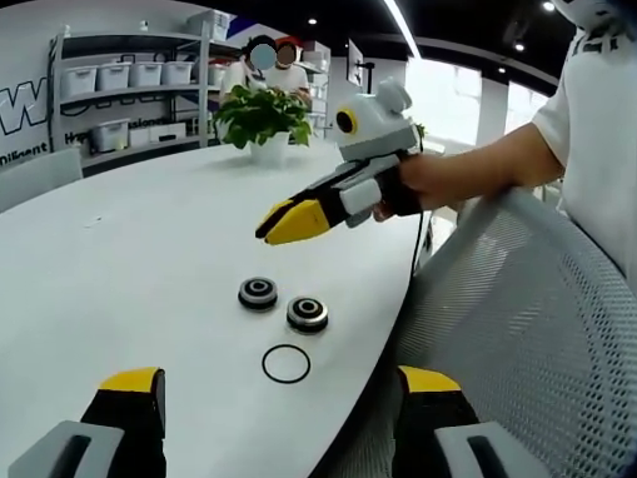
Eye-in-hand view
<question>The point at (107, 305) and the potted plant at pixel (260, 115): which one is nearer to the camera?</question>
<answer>The point at (107, 305), by the look of it.</answer>
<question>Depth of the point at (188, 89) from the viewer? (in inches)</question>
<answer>80.2 inches or so.</answer>
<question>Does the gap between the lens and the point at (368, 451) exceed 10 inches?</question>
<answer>no</answer>
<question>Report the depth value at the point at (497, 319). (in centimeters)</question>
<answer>17.2 centimeters or so.</answer>
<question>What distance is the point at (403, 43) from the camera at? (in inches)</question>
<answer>Close to 156.9 inches.</answer>
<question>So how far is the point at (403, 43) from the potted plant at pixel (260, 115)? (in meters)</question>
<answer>Looks like 5.062 meters.</answer>
